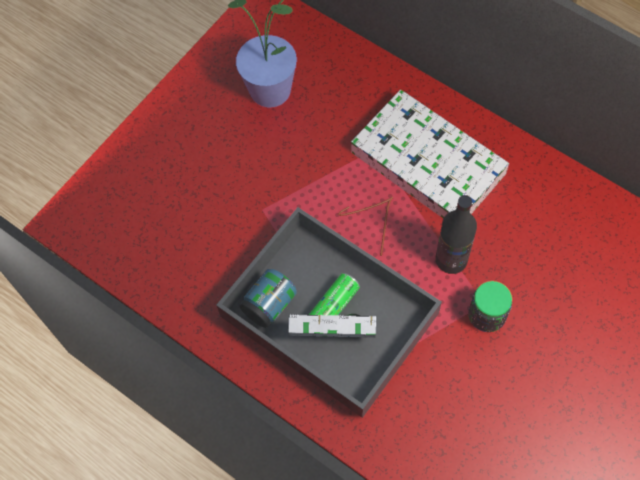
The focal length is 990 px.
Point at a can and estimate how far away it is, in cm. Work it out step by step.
Pixel: (337, 296)
Opposite edges: (324, 314), (352, 278)
Size in the image = √((352 - 324)² + (314 - 278)²) = 46 px
True size ≈ 10.6 cm
Depth = focal length × true size / size in the image = 990 × 10.6 / 46 = 228.1 cm
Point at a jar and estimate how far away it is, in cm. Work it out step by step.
Pixel: (268, 298)
Opposite edges: (251, 318), (285, 276)
Size in the image = √((285 - 251)² + (318 - 276)²) = 54 px
True size ≈ 12.0 cm
Depth = focal length × true size / size in the image = 990 × 12.0 / 54 = 220.0 cm
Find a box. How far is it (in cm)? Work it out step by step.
Pixel: (428, 156)
Opposite edges: (373, 118), (484, 197)
Size in the image = √((484 - 373)² + (197 - 118)²) = 136 px
True size ≈ 33.4 cm
Depth = focal length × true size / size in the image = 990 × 33.4 / 136 = 243.1 cm
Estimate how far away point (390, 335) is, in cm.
224.4
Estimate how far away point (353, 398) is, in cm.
211.3
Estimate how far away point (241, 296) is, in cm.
229.4
